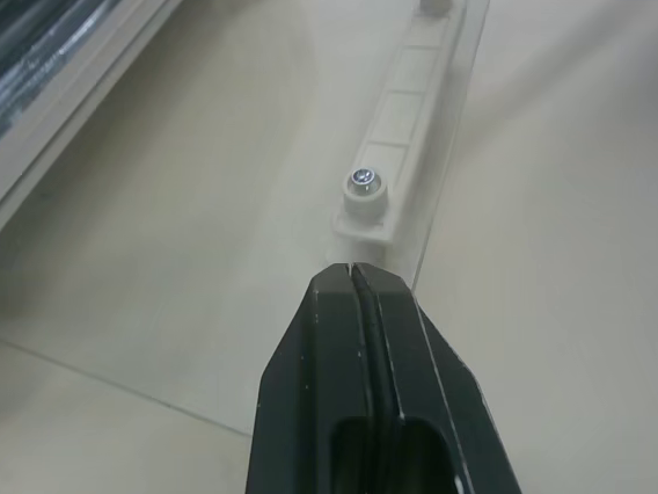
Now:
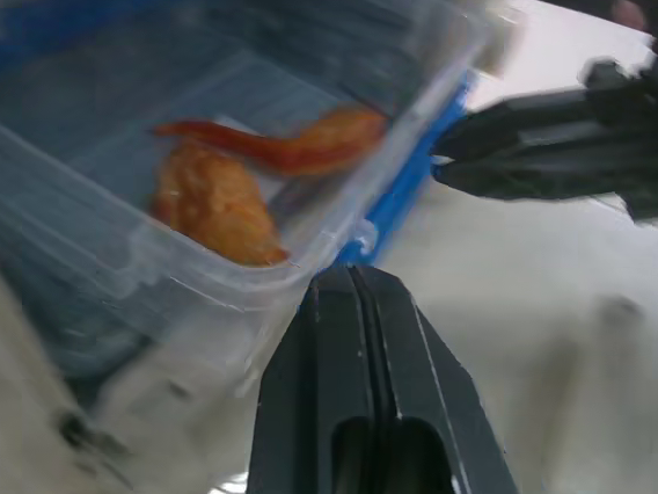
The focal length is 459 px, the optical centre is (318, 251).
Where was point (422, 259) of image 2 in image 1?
[251, 78]
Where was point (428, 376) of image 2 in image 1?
on the gripper
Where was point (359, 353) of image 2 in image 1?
on the gripper
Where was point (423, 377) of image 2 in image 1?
on the gripper
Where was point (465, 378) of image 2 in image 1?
on the gripper
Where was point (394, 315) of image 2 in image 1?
on the gripper
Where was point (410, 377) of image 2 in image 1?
on the gripper
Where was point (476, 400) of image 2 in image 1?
on the gripper
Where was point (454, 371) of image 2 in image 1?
on the gripper
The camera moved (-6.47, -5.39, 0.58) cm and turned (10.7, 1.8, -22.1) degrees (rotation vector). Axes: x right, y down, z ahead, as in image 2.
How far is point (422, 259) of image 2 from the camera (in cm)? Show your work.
Match in image 1: (251, 78)
Lens distortion: small
With the camera's turn undone = (251, 78) rotated by (-10.7, -1.8, 22.1) degrees = (291, 154)
Disparity in x = 291 - 422 = -131 px
Pixels from centre = 291 - 318 = -27 px
Depth = (focal length × move right - pixels from centre × move ahead) / disparity = (459 × (-6.47) - (-27) × 0.58) / (-131) = (-2969.73 - (-15.66)) / (-131) = -2954.07 / (-131) = 22.6 cm
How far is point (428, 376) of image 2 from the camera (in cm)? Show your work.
Match in image 1: it moves with the camera, so can't triangulate
Estimated depth ≈ 6.2 cm
